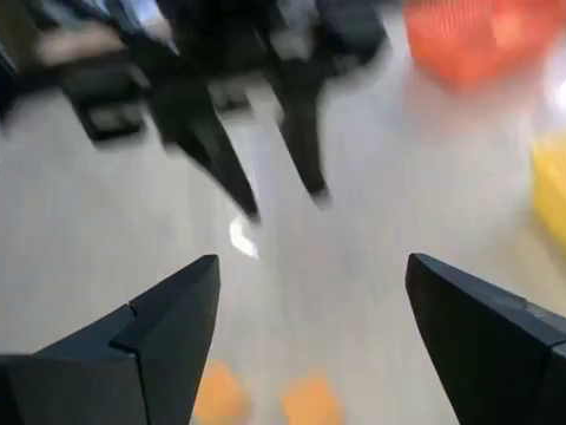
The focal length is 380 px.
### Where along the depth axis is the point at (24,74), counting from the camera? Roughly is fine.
53 centimeters

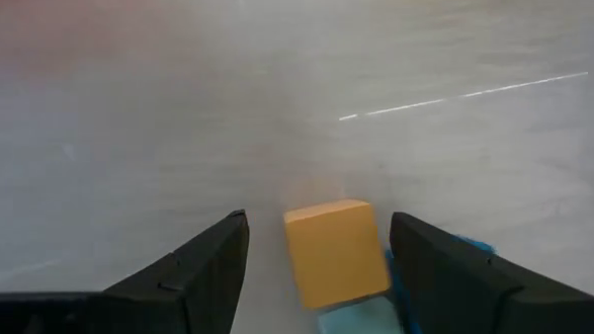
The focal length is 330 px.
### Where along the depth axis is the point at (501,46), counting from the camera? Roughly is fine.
14 centimeters

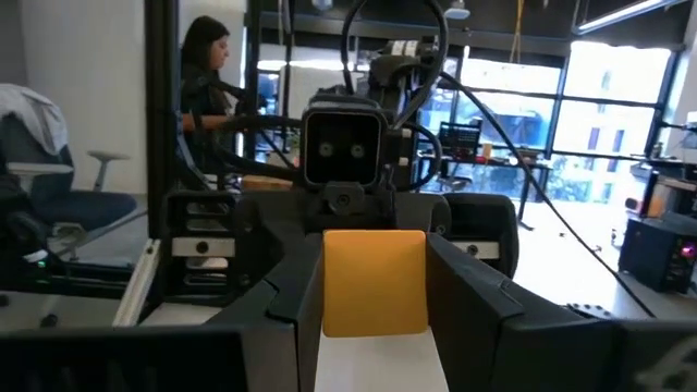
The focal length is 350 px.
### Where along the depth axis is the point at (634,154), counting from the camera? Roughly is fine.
396 centimeters

